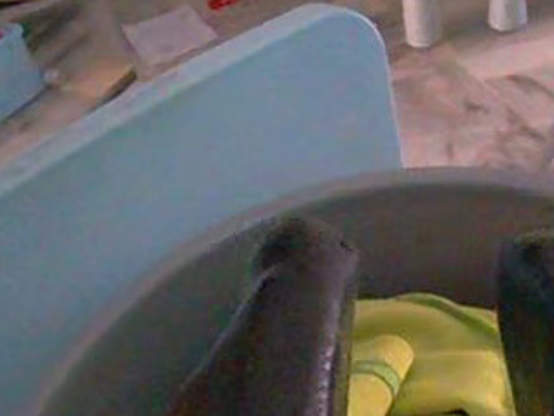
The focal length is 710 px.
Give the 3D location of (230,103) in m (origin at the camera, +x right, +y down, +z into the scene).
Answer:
(-0.024, -0.057, 0.389)

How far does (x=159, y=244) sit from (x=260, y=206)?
0.059 meters

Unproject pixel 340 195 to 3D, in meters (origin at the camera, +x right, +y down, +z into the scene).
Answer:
(0.034, -0.006, 0.369)

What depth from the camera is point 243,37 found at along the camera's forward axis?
1.295 feet

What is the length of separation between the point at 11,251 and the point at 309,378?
31.1 cm

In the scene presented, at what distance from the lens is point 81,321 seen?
37.4cm

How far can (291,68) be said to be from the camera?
1.325ft

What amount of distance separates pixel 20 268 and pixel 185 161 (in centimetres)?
9.6

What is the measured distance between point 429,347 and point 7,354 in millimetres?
212

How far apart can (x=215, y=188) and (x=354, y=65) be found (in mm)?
115

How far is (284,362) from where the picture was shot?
0.065 metres

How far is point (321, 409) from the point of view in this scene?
6.2cm

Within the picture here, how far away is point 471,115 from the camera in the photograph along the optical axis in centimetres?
135.7

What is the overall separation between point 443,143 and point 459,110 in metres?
0.109

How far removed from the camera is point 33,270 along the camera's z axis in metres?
0.356

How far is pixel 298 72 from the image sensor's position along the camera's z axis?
406 millimetres

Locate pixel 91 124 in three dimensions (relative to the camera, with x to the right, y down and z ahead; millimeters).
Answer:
(-89, -40, 357)

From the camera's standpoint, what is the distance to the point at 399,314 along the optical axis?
281mm
